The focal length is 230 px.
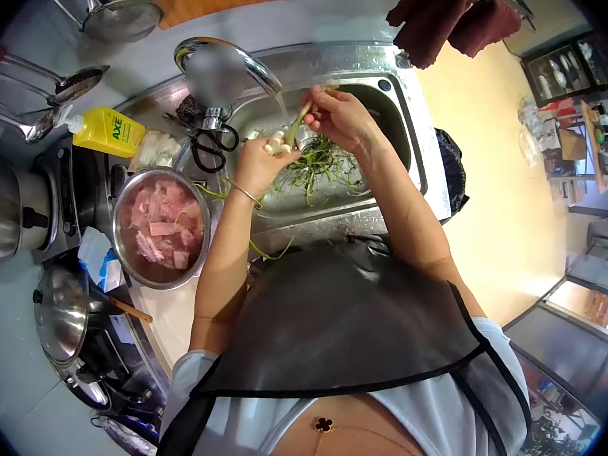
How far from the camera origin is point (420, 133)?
1.714 feet

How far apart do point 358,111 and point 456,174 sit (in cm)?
89.9

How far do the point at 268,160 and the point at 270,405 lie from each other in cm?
29.3

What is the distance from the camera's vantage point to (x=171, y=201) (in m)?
0.431

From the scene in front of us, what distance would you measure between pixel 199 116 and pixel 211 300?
412mm

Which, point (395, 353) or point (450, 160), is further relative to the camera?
point (450, 160)

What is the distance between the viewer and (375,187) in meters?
0.303

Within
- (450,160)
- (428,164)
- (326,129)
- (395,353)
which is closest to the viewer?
(395,353)

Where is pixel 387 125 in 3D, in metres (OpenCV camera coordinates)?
(0.240, -0.296, 0.595)

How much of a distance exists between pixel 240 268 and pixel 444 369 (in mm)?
274

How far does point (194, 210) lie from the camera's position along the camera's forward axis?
44.1 centimetres

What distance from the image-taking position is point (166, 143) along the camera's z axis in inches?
17.97

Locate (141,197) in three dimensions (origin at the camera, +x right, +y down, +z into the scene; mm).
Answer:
(-356, -69, 419)

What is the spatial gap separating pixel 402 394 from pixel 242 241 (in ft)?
0.857

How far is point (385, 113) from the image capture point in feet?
1.914

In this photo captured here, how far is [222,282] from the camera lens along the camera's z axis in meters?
0.299

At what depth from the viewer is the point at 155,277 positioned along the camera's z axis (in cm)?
45.0

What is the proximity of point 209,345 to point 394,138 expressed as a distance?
63.4 centimetres

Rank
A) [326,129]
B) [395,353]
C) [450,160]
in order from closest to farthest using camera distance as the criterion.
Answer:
[395,353]
[326,129]
[450,160]

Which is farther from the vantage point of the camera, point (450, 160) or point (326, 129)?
point (450, 160)

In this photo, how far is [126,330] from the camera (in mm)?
500

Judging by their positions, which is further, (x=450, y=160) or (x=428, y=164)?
(x=450, y=160)

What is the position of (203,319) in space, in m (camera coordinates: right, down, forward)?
(-0.143, 0.130, 0.292)
